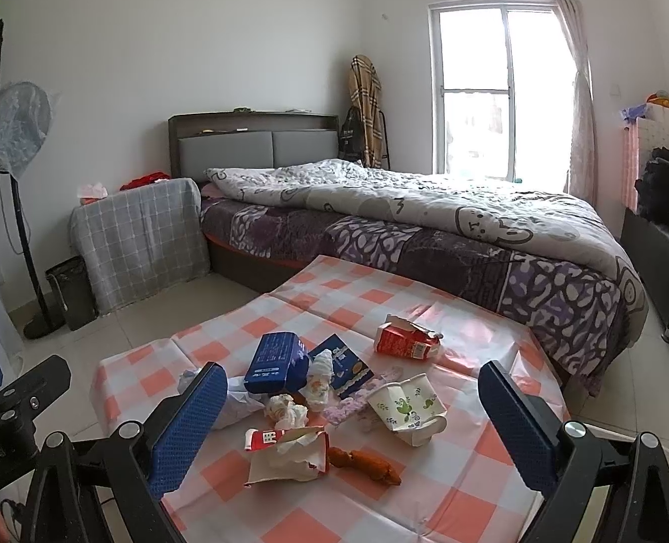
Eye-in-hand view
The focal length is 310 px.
checking depth order, point 544,256 or the counter at 455,504 nearer the camera?
The counter at 455,504 is the nearer one.
For this photo, is point 142,91 or point 148,341 closer to the camera?
Point 148,341 is in front.
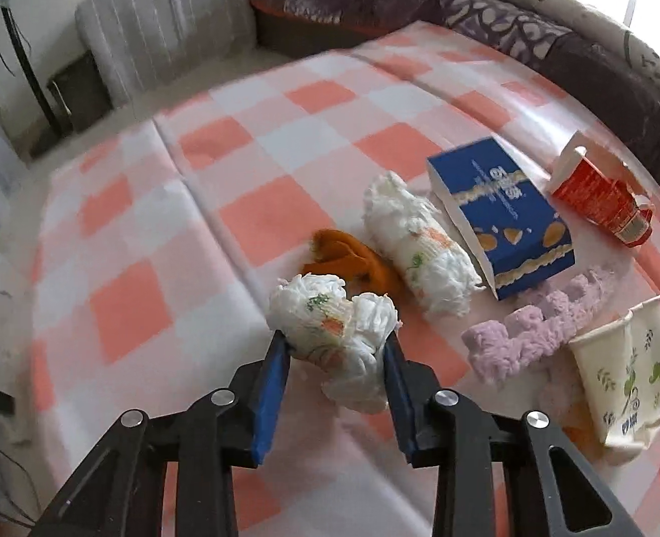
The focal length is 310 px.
checking depth order, the purple fuzzy strip at 538,327 or the blue carton at 507,216 nearer the camera?
The purple fuzzy strip is the nearer one.
For this photo, is the torn red carton at 598,198 or the crumpled white padded wad at 332,317 closer to the camera?
The crumpled white padded wad is in front.
